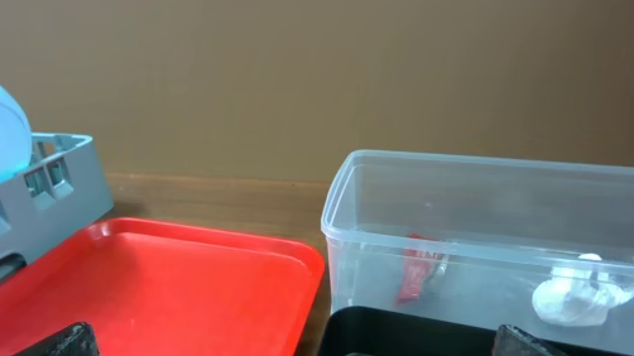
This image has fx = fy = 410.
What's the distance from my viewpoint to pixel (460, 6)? Around 51.4 cm.
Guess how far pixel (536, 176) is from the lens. Depth: 41.4 cm.
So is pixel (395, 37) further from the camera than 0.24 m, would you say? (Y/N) Y
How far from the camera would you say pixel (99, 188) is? Around 52.6 cm.
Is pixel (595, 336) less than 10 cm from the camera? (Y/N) N
